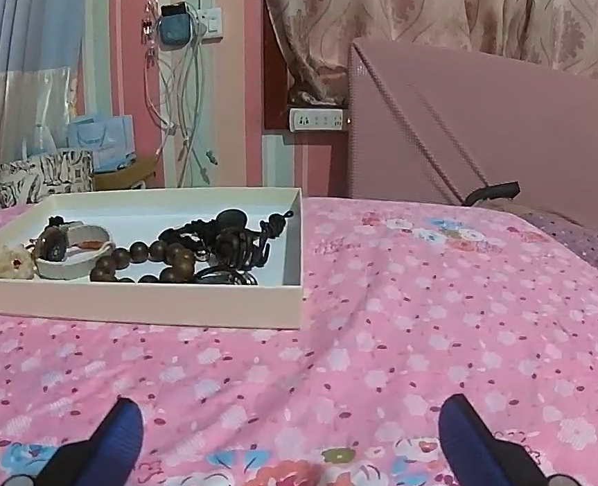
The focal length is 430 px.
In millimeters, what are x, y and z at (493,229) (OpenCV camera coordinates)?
(237, -20, 485)

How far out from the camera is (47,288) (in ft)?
0.919

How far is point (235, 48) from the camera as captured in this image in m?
1.061

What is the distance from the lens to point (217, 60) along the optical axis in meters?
1.073

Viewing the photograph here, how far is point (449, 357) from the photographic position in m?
0.257

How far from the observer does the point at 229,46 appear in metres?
1.060

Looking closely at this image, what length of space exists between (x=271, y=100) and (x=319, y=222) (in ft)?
2.463

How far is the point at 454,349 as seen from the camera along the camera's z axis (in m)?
0.264

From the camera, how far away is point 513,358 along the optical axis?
253 mm

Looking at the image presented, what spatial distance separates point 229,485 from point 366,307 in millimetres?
169

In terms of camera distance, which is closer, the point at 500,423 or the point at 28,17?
the point at 500,423

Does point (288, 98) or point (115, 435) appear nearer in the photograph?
point (115, 435)

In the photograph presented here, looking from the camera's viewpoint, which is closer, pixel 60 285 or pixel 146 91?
pixel 60 285

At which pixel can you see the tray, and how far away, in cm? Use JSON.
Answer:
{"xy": [121, 312], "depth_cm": 28.7}

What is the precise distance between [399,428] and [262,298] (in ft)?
0.411

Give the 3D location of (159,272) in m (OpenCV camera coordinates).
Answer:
(-0.124, 0.025, 0.368)

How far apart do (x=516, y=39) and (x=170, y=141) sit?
1052 mm

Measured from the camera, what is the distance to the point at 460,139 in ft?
3.418
